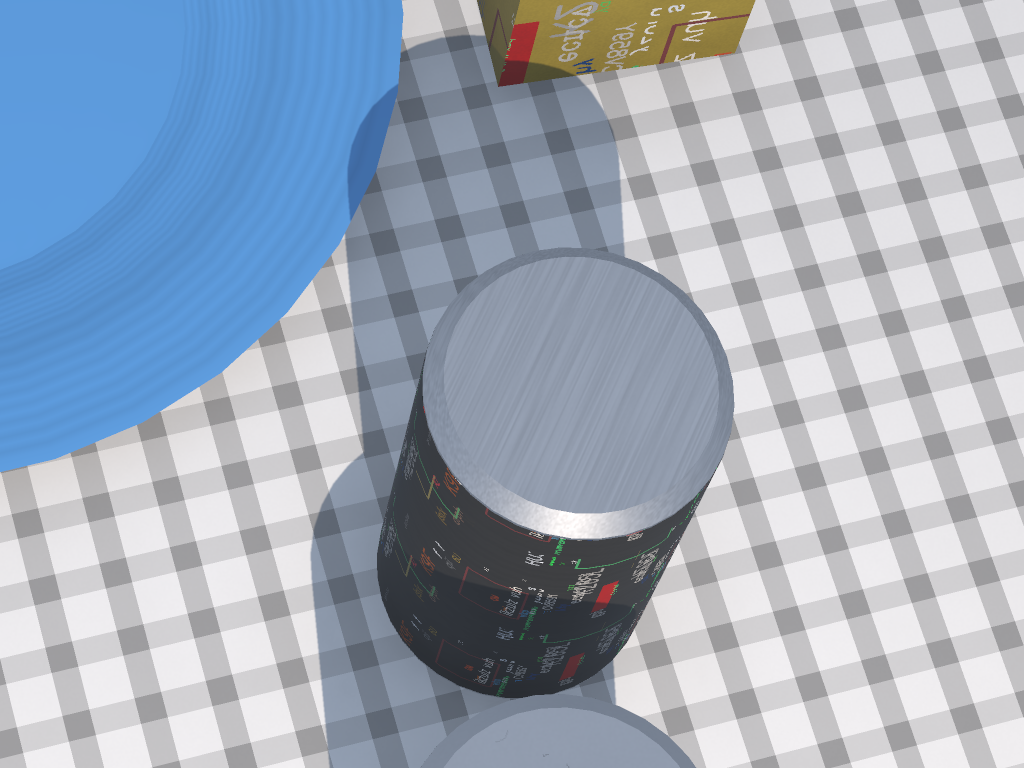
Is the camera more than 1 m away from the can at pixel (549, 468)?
no
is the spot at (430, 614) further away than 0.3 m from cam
yes
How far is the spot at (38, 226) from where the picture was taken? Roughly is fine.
0.78 m
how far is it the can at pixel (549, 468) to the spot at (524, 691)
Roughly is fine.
0.11 m
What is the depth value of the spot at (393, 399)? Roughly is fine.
0.78 m
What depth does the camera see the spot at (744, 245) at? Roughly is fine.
0.81 m
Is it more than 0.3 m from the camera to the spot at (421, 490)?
yes
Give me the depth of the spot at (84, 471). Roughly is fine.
0.76 m
